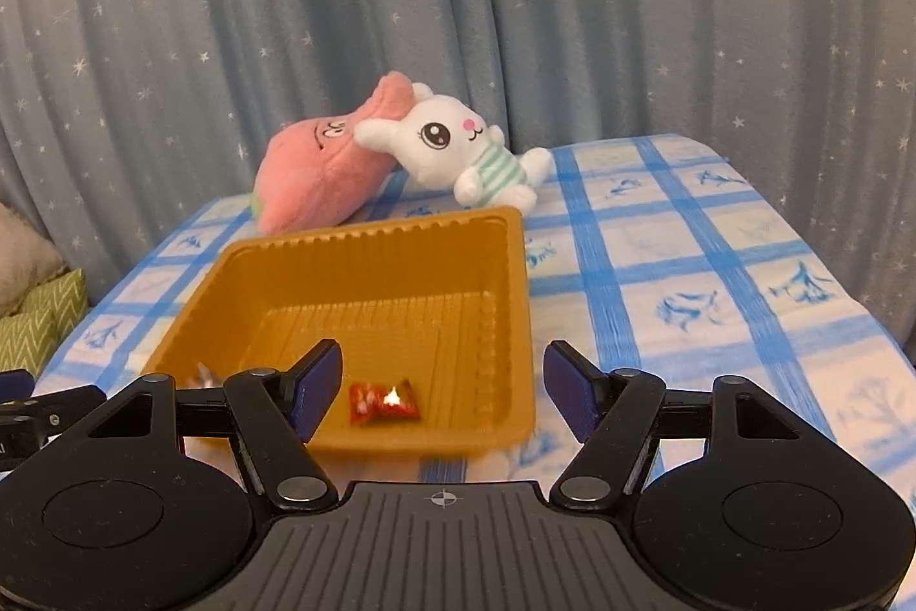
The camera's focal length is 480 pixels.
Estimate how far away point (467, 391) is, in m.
0.31
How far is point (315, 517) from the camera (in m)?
0.05
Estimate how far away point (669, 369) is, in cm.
28.9
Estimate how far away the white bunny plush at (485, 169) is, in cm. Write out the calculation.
Real size: about 15.3 cm
Opposite edges: (398, 120), (537, 198)
Size in pixels = sqrt((537 - 398)^2 + (198 - 120)^2) = 159 px
Distance = focal length * real size / size in pixels = 480 * 15.3 / 159 = 46.2 cm
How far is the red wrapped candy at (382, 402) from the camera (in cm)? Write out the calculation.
Real size: about 4.3 cm
Opposite edges: (350, 405), (416, 400)
Size in pixels = sqrt((416 - 350)^2 + (405 - 400)^2) = 66 px
Distance = focal length * real size / size in pixels = 480 * 4.3 / 66 = 31.3 cm
